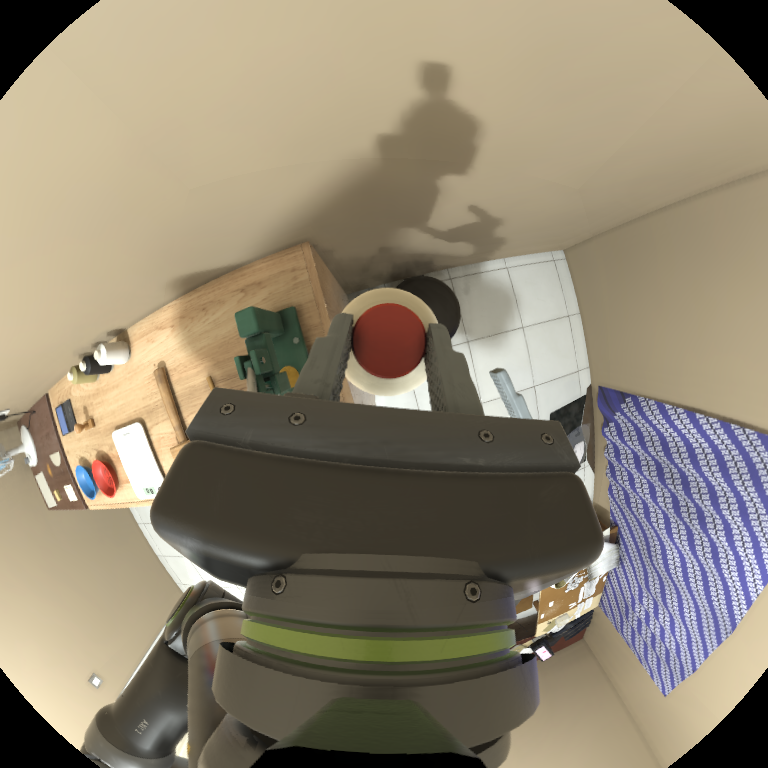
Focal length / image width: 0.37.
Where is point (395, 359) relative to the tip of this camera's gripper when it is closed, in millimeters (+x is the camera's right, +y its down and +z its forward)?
(3, 16, -9)

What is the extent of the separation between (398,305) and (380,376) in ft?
0.129

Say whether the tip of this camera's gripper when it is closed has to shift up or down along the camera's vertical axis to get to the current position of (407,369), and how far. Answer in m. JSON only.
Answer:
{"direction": "down", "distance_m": 0.021}

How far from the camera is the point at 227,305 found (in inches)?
21.51

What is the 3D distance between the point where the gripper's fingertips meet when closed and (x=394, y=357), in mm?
17

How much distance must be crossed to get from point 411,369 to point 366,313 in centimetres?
3.8

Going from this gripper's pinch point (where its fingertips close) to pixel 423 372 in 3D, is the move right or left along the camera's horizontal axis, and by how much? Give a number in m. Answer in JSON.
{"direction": "right", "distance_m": 0.023}

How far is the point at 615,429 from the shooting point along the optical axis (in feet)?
3.762

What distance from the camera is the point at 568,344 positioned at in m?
1.292

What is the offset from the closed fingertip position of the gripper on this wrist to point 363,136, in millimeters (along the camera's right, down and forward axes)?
(-27, -265, 91)

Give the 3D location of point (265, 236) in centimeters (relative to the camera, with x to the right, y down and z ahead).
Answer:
(-21.6, -26.9, 44.6)

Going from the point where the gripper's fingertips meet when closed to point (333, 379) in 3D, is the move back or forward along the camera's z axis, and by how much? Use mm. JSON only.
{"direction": "back", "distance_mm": 54}

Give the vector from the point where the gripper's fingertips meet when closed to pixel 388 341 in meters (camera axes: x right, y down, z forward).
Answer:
(-0.001, 0.006, -0.010)

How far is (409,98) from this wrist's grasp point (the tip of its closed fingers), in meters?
0.274

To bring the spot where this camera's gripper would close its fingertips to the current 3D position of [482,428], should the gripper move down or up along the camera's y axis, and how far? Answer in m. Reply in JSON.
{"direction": "down", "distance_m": 0.041}

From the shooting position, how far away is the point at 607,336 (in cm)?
109.8

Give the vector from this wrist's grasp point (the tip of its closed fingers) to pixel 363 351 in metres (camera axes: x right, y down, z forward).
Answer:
(-0.014, 0.012, -0.010)

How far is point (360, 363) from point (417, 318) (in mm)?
39

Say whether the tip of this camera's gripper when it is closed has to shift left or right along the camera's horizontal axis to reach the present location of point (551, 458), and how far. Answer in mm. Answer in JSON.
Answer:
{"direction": "right", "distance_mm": 43}

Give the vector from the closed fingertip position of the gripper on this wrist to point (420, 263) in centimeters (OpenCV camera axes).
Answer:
(13.4, -42.5, 85.2)
